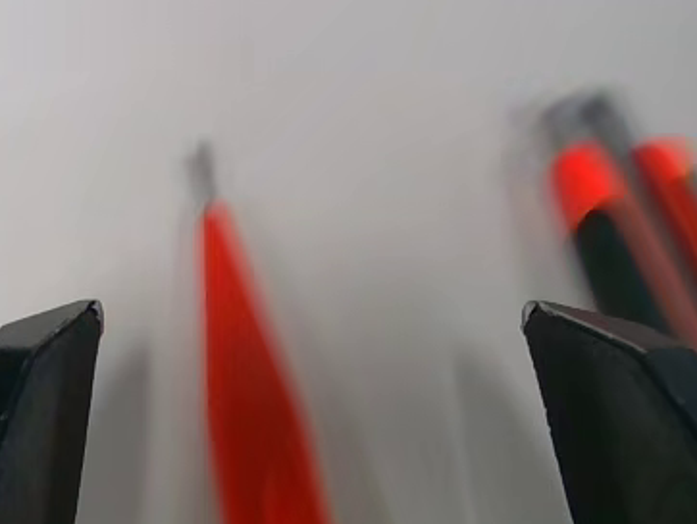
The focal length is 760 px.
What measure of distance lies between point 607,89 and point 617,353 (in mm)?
108

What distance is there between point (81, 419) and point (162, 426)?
0.029 meters

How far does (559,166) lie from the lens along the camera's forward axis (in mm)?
159

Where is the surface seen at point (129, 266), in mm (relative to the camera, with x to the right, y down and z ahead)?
(-40, 1, 134)

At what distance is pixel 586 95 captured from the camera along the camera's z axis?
0.174 m

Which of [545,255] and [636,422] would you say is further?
[545,255]

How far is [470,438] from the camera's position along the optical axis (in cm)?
12.6

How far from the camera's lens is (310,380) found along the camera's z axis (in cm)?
12.6

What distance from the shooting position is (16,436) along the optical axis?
0.216ft

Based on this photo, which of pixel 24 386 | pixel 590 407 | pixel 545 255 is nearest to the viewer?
pixel 24 386

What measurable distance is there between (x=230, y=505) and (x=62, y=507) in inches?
1.46

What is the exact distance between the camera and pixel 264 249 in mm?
140

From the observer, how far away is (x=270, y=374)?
125mm

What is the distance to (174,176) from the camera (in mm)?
147

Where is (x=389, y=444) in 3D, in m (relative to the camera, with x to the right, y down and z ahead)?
(0.007, 0.030, 0.123)

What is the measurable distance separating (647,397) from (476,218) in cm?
7.8

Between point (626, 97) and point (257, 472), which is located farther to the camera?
point (626, 97)

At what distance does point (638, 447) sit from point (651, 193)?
91 millimetres

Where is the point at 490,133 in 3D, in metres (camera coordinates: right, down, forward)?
(0.029, -0.027, 0.164)

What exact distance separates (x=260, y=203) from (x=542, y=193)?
0.185ft

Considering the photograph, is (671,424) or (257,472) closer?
(671,424)

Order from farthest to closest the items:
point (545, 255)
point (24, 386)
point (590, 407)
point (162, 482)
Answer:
point (545, 255), point (162, 482), point (590, 407), point (24, 386)

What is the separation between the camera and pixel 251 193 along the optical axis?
5.79 inches
